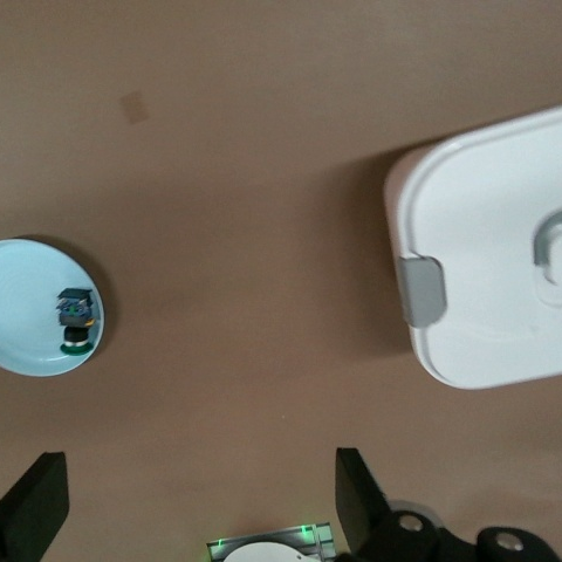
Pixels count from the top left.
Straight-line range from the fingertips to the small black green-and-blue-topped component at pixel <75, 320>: 423 millimetres.
